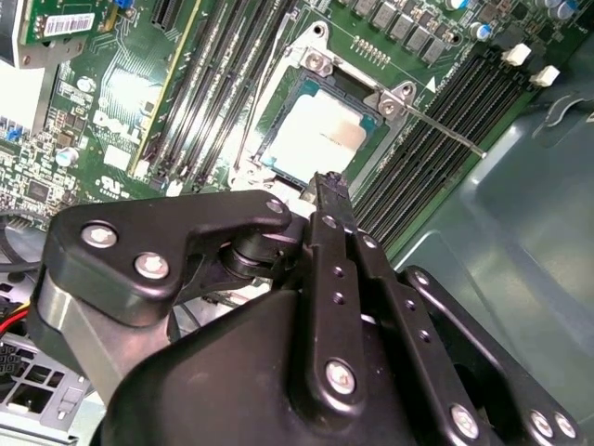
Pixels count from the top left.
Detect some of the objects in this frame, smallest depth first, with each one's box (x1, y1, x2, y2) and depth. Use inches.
- green expansion card: [20, 0, 112, 45]; 4.8 in
- green expansion card: [0, 0, 593, 256]; 6.5 in
- black RAM slot: [169, 1, 249, 169]; 7.1 in
- black RAM slot: [155, 1, 228, 175]; 7.2 in
- black RAM slot: [181, 0, 276, 172]; 7.3 in
- black RAM slot: [355, 48, 529, 247]; 7.6 in

